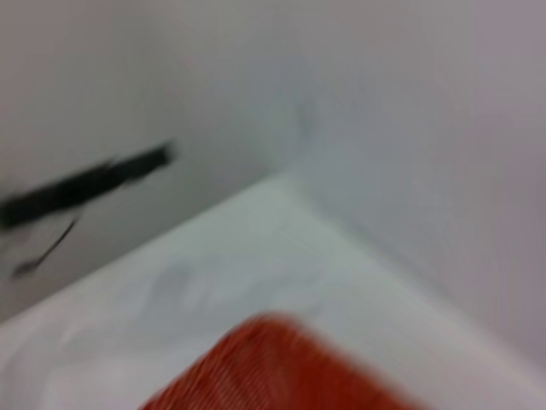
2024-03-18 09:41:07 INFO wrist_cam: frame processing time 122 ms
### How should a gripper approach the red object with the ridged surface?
Approach it slowly and grip it gently, since it is blurry and its full shape is out of view.

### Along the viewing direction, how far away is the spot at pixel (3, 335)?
Approximately 60.7 cm

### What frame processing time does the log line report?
The log line reports a frame processing time of 122 ms.

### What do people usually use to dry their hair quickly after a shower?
A hair dryer

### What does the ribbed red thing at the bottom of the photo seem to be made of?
It looks like a ribbed or woven material, possibly fabric, but the blur makes it hard to be sure.

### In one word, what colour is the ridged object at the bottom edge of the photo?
Red

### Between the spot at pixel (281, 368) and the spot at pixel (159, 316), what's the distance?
Approximately 19.9 cm

